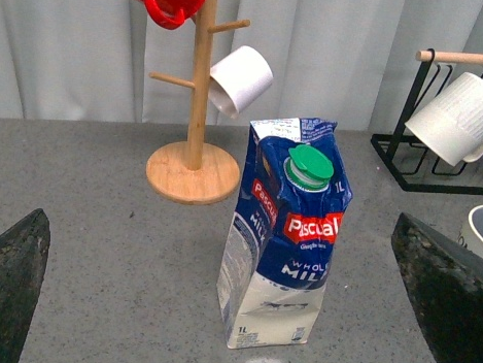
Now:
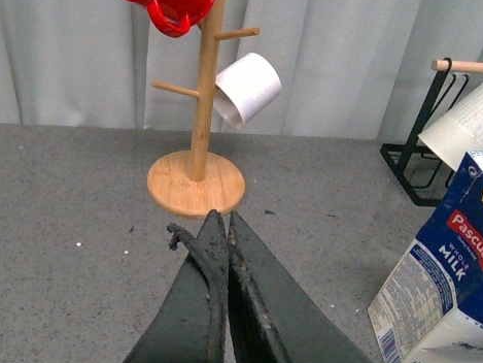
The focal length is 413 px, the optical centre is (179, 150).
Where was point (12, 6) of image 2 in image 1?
[15, 5]
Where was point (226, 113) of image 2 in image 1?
[220, 104]
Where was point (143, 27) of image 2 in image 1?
[141, 23]
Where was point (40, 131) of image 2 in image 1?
[43, 125]
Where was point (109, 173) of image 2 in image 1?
[110, 164]
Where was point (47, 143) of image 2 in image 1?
[50, 137]
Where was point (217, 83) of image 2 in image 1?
[212, 74]
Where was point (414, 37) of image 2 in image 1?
[401, 31]
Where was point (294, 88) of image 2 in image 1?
[286, 80]
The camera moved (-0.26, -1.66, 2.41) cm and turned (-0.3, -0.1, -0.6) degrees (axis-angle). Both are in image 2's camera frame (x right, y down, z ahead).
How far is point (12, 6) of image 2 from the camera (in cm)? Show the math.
Match in image 1: (15, 5)
Lens distortion: small
With the camera's turn undone = (15, 5) rotated by (0.3, 0.1, 0.6) degrees = (17, 1)
Shift in x = 17 − 12 = 5 px, too small to triangulate
Estimated depth ≈ 56.2 cm
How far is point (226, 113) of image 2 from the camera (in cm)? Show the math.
Match in image 1: (220, 104)
Lens distortion: small
With the camera's turn undone = (220, 104) rotated by (0.3, 0.1, 0.6) degrees = (221, 102)
Shift in y = 102 − 113 = -11 px
Pixels from centre = 102 − 150 = -48 px
Depth = (focal length × move down − pixels from centre × move ahead) ÷ shift = (413 × (-1.66) − (-48) × 2.41) ÷ (-11) = (-685.58 − (-115.68)) ÷ (-11) = -569.9 ÷ (-11) = 51.8 cm
